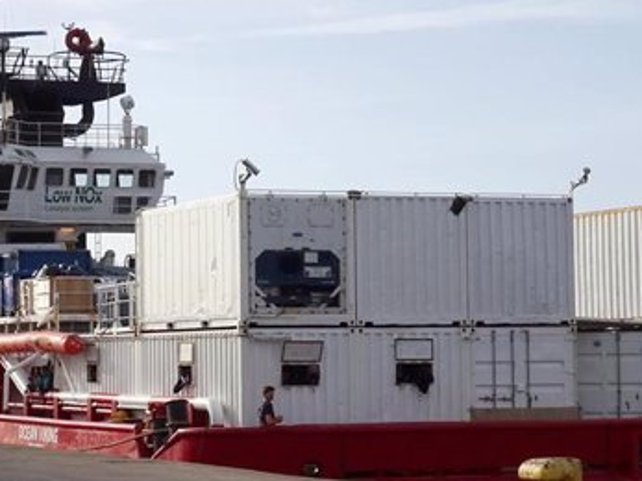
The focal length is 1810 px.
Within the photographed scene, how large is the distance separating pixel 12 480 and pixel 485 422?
21.5ft

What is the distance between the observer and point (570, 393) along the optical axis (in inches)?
1070

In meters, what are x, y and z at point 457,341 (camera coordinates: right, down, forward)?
(1.99, 1.47, 26.64)

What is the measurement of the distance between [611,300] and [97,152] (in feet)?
69.3

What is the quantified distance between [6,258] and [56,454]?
36.0ft

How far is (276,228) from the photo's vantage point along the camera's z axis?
26128 mm

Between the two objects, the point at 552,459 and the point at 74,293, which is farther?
the point at 74,293

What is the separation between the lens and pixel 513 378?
26.9m

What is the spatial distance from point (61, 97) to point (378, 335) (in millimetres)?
26424

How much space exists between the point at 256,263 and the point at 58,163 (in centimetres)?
2222

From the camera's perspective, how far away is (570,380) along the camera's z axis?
27.2m

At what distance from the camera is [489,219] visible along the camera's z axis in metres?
26.9

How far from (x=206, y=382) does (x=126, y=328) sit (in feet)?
13.2

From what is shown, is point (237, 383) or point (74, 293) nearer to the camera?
point (237, 383)

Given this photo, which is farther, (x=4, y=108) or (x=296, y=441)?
(x=4, y=108)

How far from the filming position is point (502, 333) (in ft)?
88.0

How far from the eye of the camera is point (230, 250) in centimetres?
2628

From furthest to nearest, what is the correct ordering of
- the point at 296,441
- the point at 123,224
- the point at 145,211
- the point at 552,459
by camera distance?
the point at 123,224, the point at 145,211, the point at 296,441, the point at 552,459

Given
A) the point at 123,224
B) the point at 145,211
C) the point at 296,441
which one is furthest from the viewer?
the point at 123,224

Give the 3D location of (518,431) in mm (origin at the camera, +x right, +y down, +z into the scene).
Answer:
(2688, 2607, 24996)

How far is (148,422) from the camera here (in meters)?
26.7

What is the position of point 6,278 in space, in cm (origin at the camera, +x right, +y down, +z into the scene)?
(-625, 76, 3580)

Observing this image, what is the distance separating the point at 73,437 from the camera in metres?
29.2
